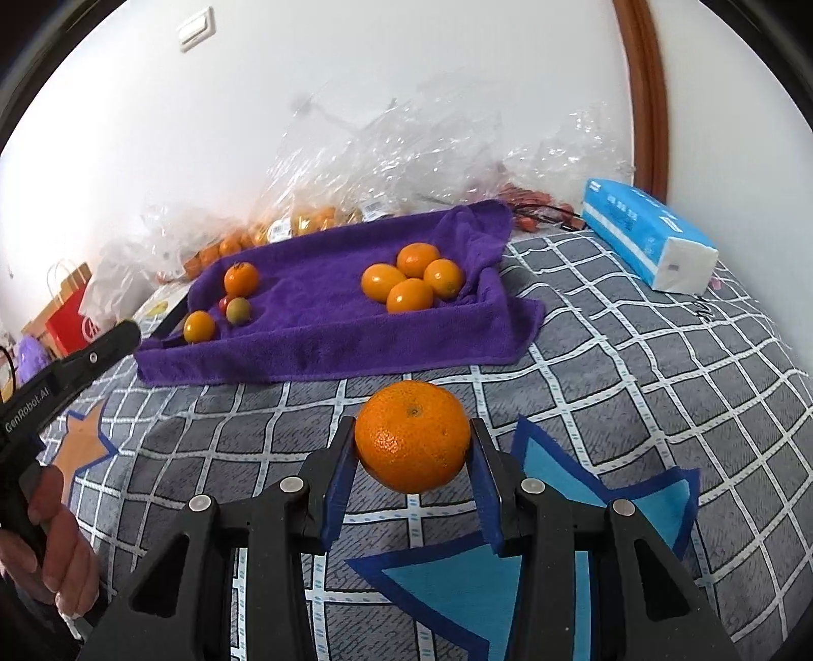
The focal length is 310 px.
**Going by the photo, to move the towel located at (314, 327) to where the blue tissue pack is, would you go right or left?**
Right

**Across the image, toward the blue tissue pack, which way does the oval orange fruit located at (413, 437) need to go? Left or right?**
Right

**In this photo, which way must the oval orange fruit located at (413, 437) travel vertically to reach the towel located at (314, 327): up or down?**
Up

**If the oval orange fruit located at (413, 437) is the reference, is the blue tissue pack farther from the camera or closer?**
Farther

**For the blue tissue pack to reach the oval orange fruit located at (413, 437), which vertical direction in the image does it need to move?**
Down

